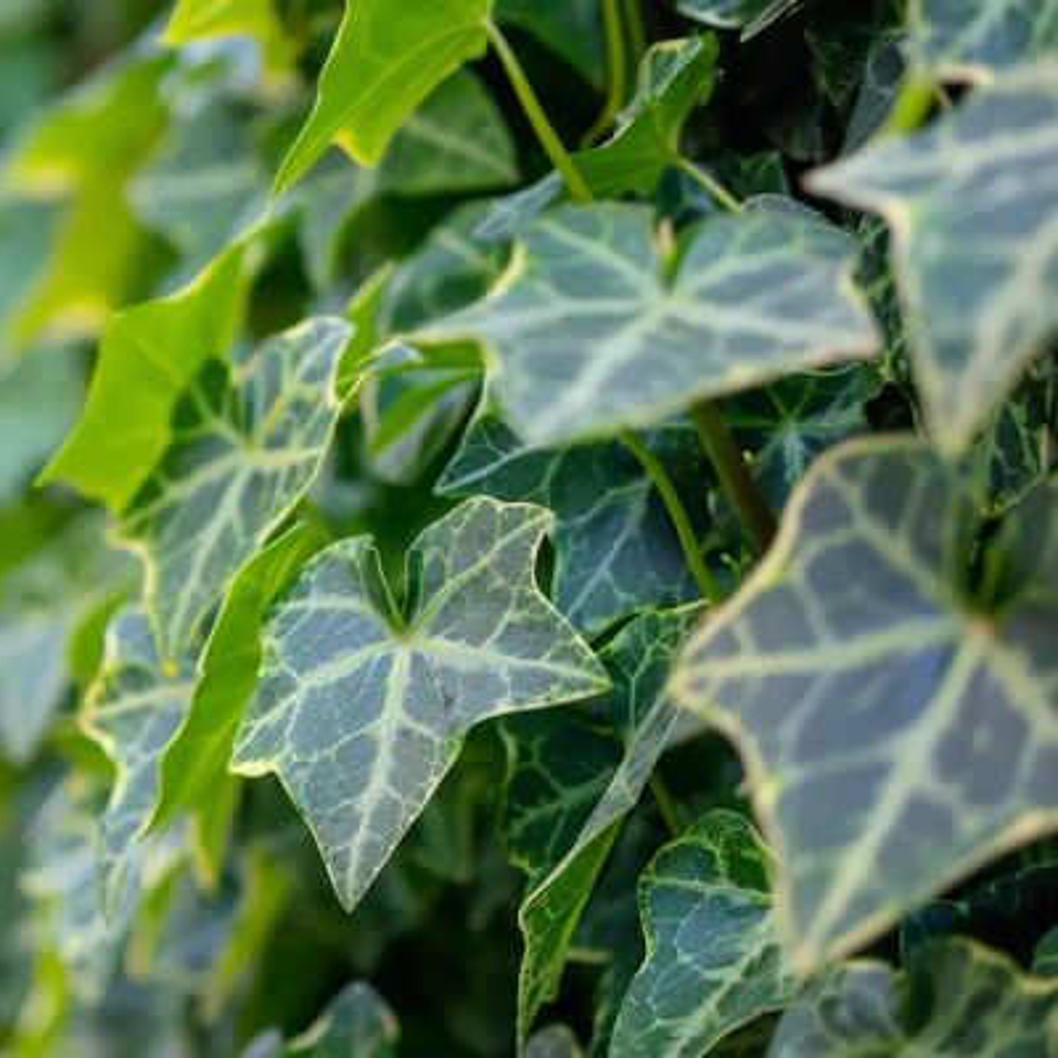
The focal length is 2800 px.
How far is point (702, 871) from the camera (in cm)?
41.1
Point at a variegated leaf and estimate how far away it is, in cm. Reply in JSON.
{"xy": [657, 316], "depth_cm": 36.4}
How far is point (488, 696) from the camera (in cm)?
40.8
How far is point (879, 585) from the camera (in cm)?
34.6
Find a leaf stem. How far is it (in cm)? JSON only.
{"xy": [538, 117], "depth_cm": 42.5}
